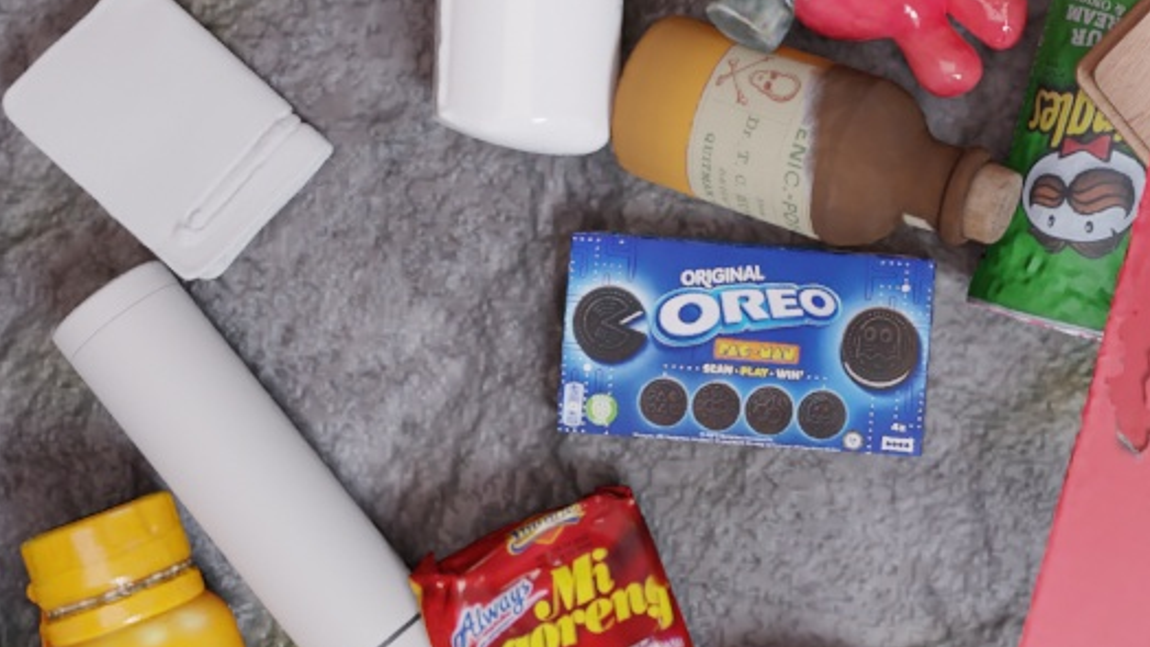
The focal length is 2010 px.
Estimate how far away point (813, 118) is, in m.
0.750
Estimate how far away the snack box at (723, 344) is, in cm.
82.3
